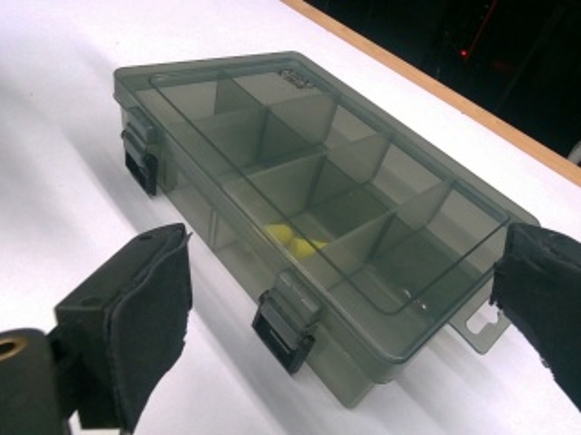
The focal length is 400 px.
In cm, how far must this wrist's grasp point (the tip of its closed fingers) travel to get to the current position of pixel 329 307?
3.2

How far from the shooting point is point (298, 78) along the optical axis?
275mm

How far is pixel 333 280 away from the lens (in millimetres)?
140

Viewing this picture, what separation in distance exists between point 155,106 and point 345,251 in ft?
0.380

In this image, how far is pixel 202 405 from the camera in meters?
0.145

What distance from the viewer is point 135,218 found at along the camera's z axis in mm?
202

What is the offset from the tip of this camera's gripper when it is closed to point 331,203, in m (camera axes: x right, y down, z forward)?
(0.008, -0.014, 0.100)

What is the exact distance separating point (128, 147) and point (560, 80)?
1.958 metres

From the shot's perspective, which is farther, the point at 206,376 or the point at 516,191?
the point at 516,191

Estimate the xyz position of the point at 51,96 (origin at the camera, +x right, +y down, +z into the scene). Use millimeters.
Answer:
(-154, -78, 261)

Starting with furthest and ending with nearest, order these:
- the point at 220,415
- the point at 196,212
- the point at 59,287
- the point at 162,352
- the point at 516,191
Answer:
the point at 516,191, the point at 196,212, the point at 59,287, the point at 220,415, the point at 162,352

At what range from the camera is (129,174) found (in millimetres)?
224

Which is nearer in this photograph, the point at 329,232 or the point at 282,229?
the point at 282,229

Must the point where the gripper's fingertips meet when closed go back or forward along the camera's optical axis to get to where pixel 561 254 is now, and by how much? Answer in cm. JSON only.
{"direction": "back", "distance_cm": 3.5}

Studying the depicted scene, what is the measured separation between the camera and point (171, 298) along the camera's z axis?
0.267 feet

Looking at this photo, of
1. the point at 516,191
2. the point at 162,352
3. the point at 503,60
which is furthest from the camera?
the point at 503,60

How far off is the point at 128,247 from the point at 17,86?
0.245 metres

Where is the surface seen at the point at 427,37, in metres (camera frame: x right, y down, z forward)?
(0.495, -0.651, 1.394)

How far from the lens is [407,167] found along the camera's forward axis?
0.241 metres

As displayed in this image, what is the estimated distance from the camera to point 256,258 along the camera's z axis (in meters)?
0.157

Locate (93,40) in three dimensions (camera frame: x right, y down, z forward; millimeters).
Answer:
(-161, -145, 329)

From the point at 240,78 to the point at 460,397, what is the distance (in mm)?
217

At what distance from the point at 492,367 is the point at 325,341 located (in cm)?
9.5

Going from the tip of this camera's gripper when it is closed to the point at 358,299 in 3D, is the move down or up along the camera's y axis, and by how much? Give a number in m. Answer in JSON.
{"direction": "down", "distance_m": 0.022}

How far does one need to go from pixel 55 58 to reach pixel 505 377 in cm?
35.3

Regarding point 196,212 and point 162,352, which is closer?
point 162,352

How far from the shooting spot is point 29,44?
11.86 inches
